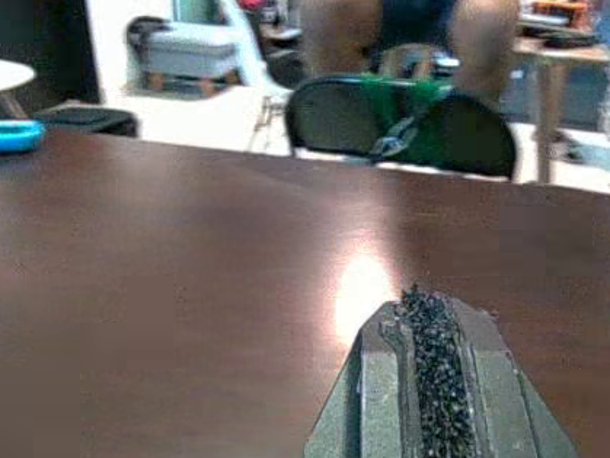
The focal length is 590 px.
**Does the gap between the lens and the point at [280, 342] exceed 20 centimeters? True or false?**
True

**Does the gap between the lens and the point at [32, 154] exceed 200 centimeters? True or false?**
False

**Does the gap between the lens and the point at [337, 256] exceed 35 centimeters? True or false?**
True

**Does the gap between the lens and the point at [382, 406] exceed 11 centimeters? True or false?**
False

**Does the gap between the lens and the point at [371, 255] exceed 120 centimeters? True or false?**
False

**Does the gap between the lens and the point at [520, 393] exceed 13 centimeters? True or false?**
False

